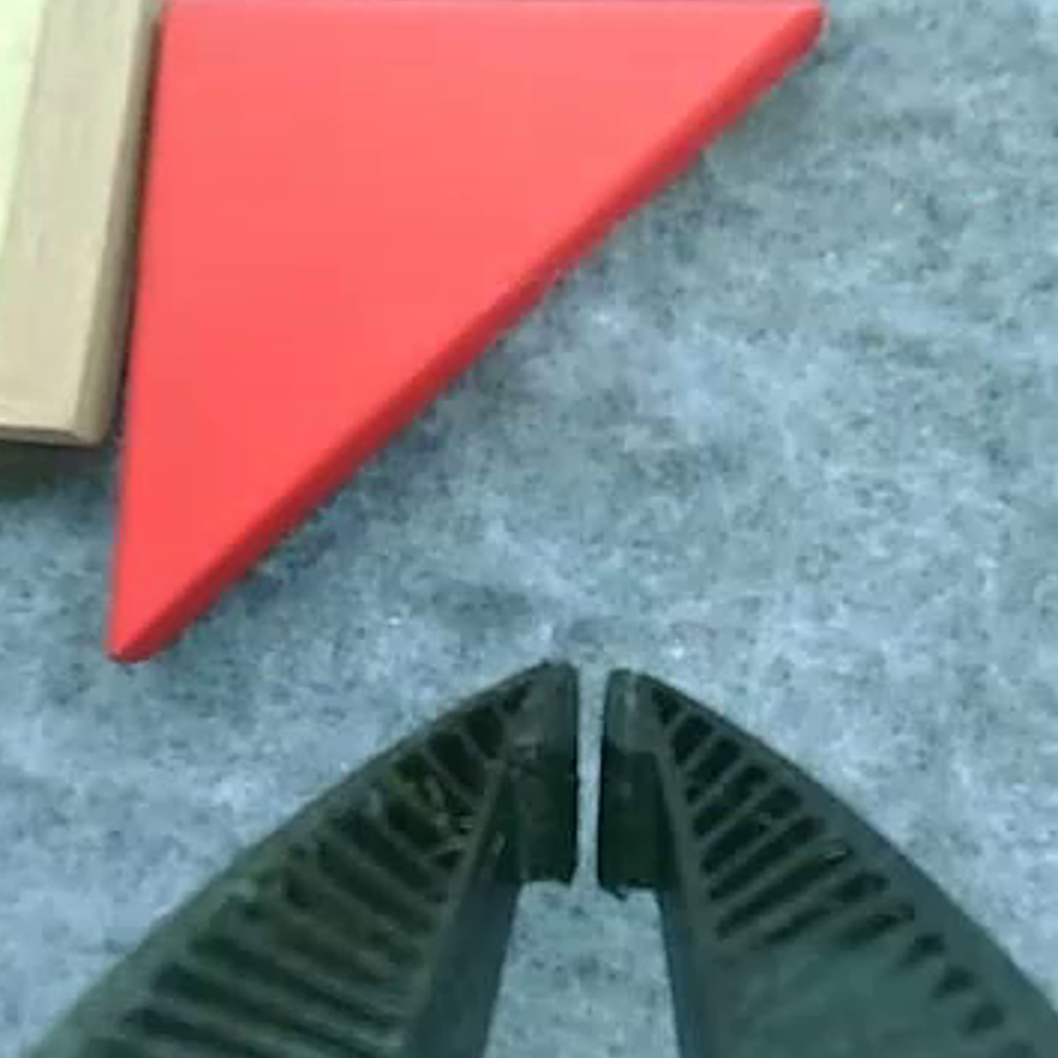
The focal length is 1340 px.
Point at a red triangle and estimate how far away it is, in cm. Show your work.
Pixel: (378, 171)
Edge pixels: (172, 12), (482, 347)
Size in the image = √((482 − 172)² + (347 − 12)²) = 456 px
Physical size ≈ 4.8 cm
Depth = focal length × physical size ÷ size in the image = 1340 × 4.8 ÷ 456 = 14.1 cm
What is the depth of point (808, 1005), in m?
0.085
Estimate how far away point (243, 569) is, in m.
0.132
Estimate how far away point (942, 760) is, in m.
0.136
